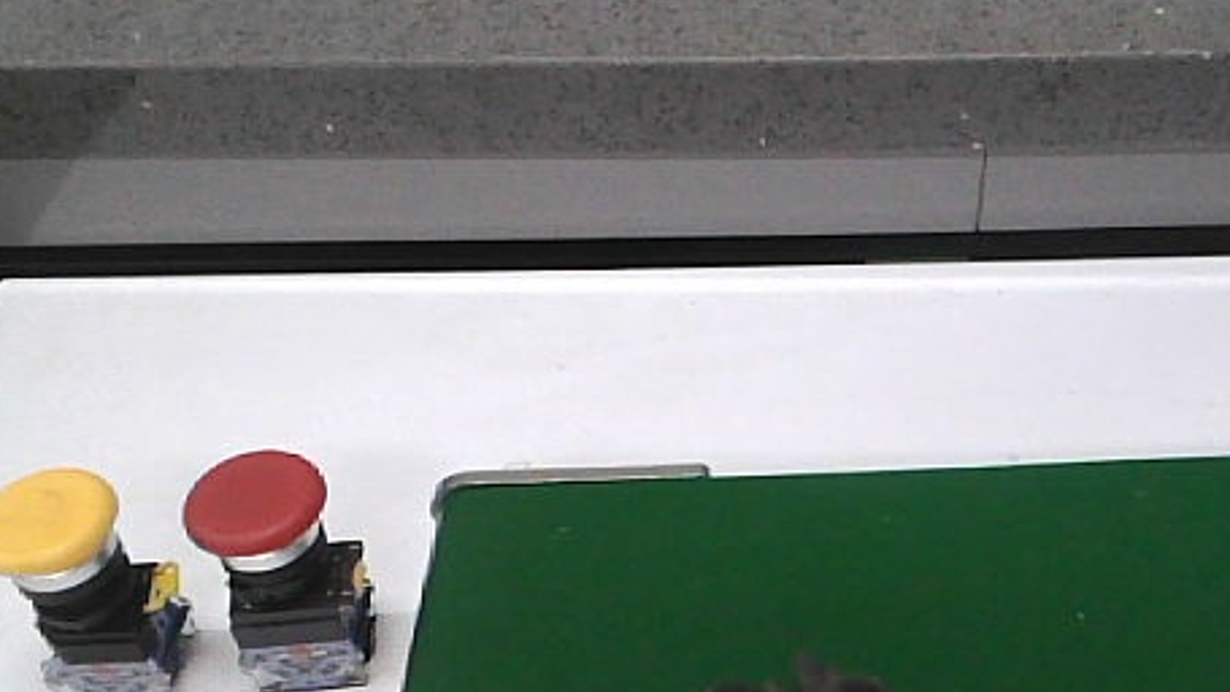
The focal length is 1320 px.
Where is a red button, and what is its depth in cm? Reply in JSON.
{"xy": [255, 504], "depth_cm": 37.3}
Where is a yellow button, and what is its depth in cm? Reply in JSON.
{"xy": [44, 523], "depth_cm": 36.9}
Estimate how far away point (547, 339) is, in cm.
53.2
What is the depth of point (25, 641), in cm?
43.3
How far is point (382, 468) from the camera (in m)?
0.484
